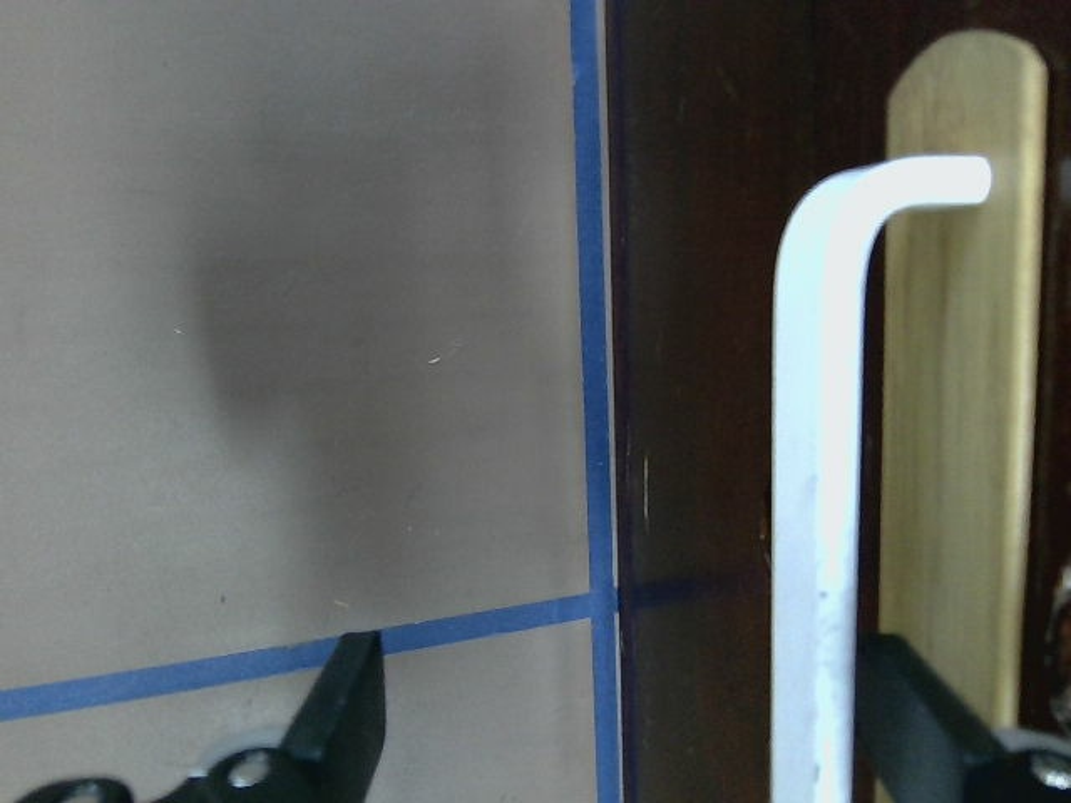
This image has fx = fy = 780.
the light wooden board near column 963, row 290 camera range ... 126 millimetres.
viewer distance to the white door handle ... 120 millimetres.
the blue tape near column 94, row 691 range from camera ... 241 millimetres.
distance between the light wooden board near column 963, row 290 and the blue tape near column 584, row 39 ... 187 millimetres.
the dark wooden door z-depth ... 207 millimetres.
